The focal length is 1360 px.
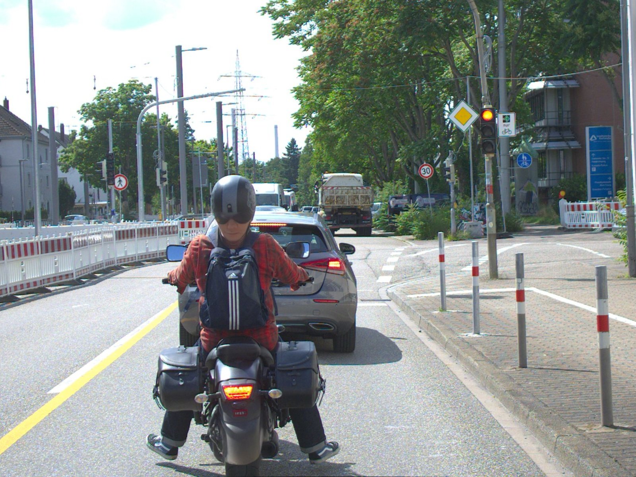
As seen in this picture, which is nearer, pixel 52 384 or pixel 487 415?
pixel 487 415

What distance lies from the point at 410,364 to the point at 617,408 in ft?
14.3

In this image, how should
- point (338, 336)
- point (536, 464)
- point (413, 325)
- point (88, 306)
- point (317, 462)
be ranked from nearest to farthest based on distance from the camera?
point (317, 462) → point (536, 464) → point (338, 336) → point (413, 325) → point (88, 306)

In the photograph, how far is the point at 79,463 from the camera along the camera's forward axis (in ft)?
26.2

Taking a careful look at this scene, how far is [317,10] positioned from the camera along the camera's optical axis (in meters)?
79.2

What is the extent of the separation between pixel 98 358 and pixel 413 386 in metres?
3.72

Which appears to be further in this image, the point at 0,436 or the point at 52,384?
the point at 52,384

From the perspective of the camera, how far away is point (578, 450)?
7.74 m

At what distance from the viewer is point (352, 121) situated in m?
77.1

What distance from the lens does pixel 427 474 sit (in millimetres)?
7756

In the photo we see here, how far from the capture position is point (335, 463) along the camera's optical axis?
7.52 m

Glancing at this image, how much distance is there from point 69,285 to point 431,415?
19.6 meters

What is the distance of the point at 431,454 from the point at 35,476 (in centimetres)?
236

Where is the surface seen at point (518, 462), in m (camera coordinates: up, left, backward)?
(-1.32, -1.19, -8.06)

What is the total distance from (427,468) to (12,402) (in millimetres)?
4073

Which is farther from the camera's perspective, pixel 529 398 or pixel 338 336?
pixel 338 336

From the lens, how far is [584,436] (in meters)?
8.14

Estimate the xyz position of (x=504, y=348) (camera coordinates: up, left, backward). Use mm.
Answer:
(-1054, -1812, -13209)

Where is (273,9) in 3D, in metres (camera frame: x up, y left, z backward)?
(12.79, 2.50, -76.48)

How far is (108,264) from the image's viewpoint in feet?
105

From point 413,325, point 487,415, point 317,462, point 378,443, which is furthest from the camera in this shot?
point 413,325

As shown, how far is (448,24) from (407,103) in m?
23.8

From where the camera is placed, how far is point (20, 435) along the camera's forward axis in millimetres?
9272
